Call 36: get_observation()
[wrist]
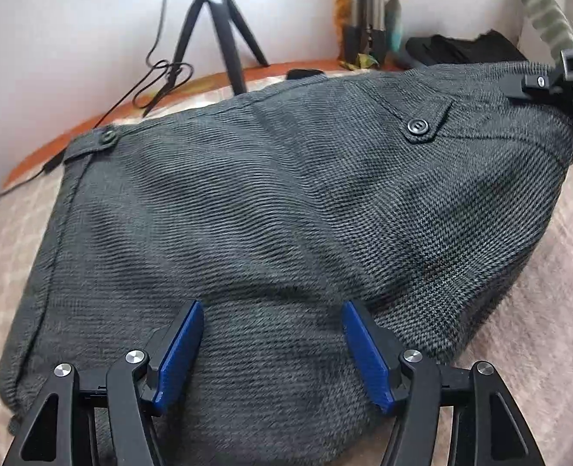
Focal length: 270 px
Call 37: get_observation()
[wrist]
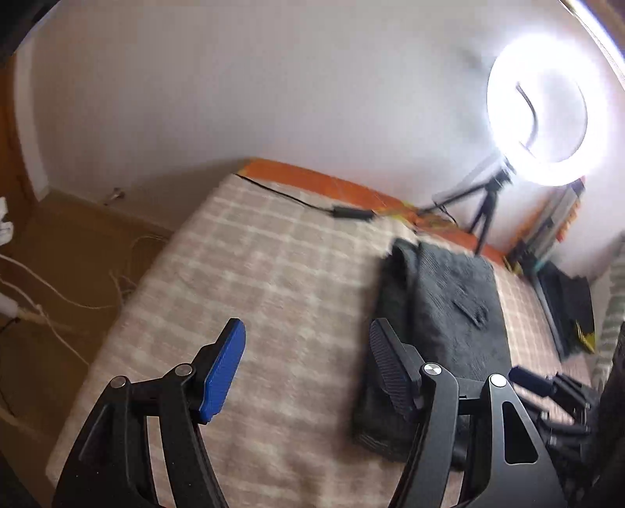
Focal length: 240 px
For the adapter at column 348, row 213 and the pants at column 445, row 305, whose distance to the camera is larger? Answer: The adapter.
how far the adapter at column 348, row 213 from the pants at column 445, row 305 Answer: Around 20.0 cm.
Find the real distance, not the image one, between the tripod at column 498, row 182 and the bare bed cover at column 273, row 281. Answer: Around 40.5 cm.
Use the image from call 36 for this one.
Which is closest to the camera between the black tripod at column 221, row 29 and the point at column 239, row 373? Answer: The point at column 239, row 373.
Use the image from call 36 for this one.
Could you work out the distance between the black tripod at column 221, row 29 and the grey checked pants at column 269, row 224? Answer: Around 23.9 cm.
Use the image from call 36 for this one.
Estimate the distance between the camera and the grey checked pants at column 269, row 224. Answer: Around 14.4 cm.
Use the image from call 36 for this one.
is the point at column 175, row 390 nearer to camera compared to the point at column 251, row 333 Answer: Yes.
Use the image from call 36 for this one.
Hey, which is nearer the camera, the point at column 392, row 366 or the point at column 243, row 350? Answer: The point at column 392, row 366.
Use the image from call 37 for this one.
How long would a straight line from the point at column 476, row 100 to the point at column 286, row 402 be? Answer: Around 51.1 cm.
